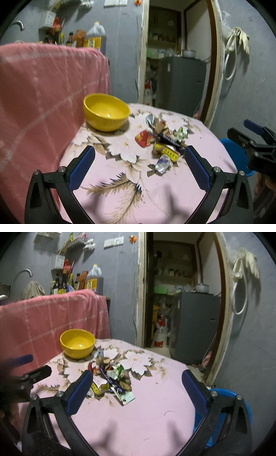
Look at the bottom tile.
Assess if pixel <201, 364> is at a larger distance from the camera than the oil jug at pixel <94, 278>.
yes
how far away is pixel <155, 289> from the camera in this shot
163.0cm
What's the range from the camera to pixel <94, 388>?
21.2cm
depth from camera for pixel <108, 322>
70.4cm
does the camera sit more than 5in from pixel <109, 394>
yes
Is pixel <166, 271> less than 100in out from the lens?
yes
